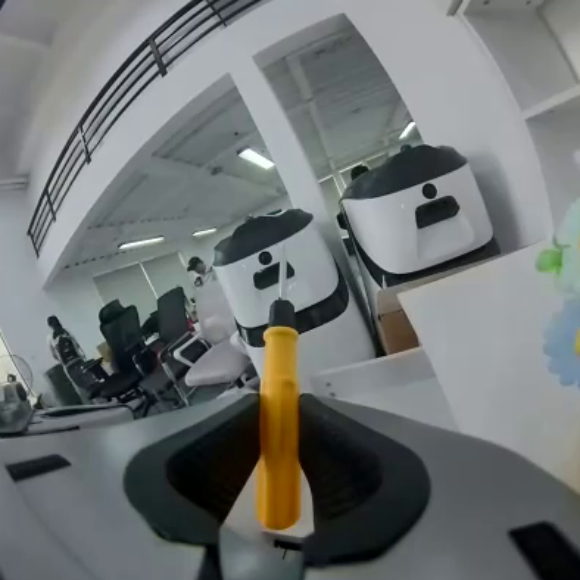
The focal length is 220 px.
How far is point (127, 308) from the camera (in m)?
2.005
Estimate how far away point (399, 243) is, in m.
0.721
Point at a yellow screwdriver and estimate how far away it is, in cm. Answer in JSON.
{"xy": [278, 411], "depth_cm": 10.1}
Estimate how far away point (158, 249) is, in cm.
444.6
